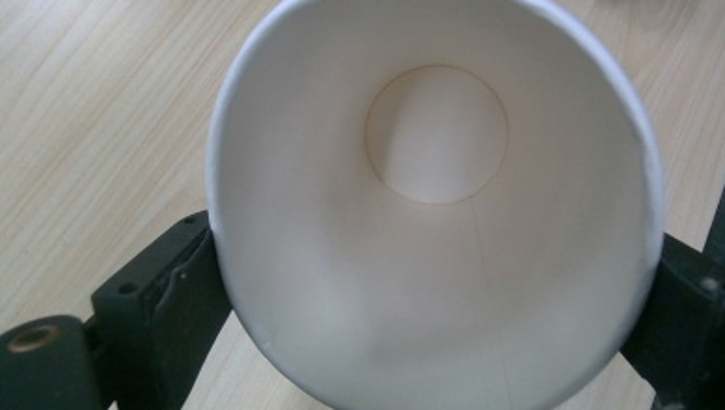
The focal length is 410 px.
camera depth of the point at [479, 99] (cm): 13
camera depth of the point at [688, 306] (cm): 6
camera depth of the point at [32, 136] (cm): 22
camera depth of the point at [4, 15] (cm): 23
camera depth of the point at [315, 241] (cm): 10
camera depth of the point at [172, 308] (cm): 7
